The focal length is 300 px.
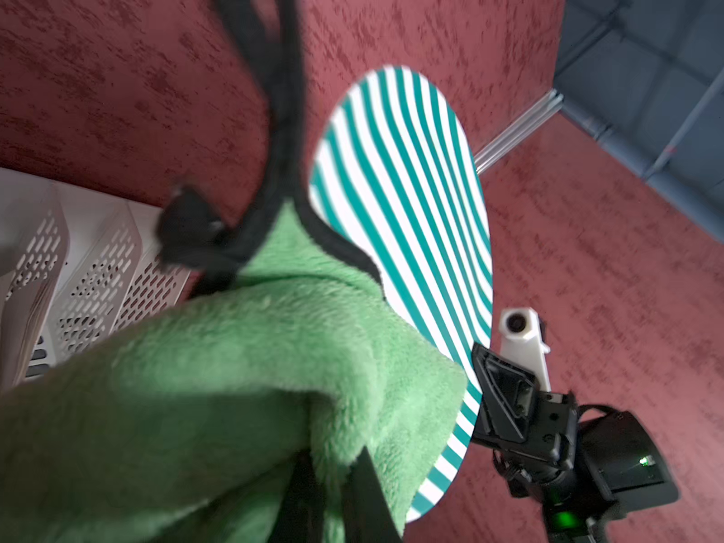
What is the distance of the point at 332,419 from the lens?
0.07 meters

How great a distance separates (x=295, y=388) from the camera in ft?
0.24

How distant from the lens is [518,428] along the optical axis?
0.923 feet

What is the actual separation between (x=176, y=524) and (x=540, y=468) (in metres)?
0.32

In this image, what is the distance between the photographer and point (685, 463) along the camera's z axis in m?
0.58

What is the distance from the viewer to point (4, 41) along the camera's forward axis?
0.23 m

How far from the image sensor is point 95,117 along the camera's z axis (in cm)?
30.9

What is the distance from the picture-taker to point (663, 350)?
61.8cm

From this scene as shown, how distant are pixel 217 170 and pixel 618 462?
1.854 feet

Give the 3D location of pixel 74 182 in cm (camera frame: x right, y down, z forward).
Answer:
(-36.1, -10.5, 34.8)

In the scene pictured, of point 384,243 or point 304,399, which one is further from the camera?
point 384,243

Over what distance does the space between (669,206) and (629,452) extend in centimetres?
55.9

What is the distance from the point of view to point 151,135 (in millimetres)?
353

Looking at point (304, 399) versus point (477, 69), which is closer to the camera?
point (304, 399)

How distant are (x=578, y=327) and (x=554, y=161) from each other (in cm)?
35.4

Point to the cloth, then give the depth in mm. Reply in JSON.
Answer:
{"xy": [193, 403], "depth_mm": 69}

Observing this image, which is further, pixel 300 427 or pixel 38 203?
pixel 38 203

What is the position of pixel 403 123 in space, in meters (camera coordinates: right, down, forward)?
(0.022, -0.077, 0.172)
